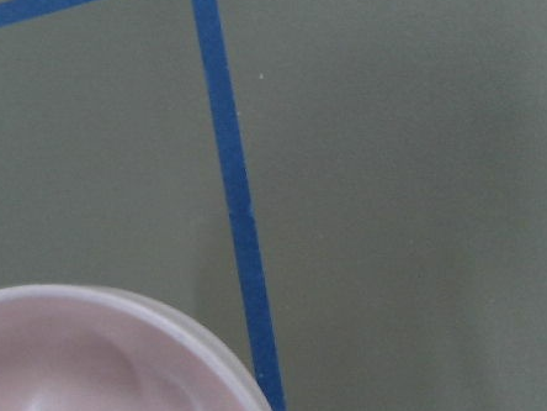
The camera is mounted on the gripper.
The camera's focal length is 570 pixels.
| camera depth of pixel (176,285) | 22.9 cm |
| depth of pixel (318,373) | 22.3 cm |
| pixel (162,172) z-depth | 22.8 cm |
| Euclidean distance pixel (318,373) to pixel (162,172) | 10.0 cm |
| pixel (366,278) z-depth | 21.9 cm |
